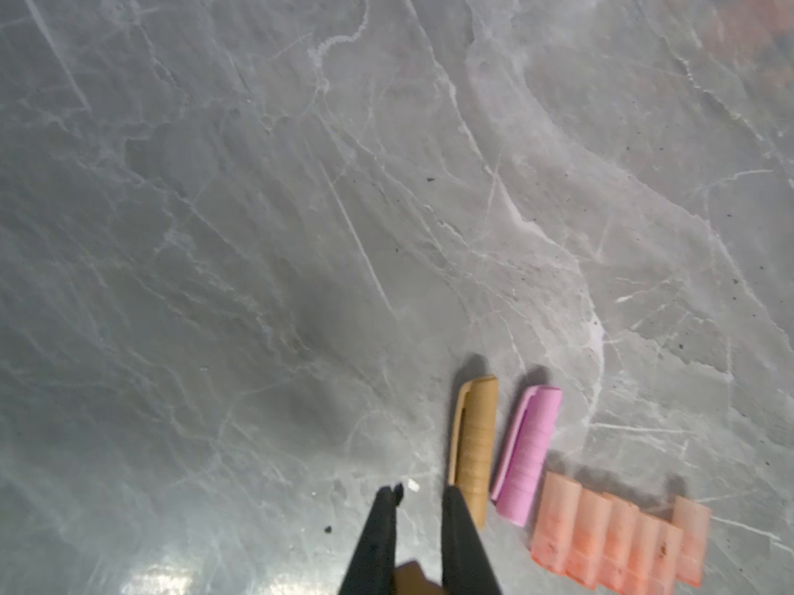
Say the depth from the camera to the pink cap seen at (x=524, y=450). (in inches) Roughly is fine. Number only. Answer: 6
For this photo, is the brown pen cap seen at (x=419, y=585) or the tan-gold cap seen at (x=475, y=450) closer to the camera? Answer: brown pen cap
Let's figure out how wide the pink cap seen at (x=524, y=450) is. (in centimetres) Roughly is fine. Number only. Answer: 2
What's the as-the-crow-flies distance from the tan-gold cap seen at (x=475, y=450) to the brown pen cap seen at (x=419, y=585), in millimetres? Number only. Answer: 81
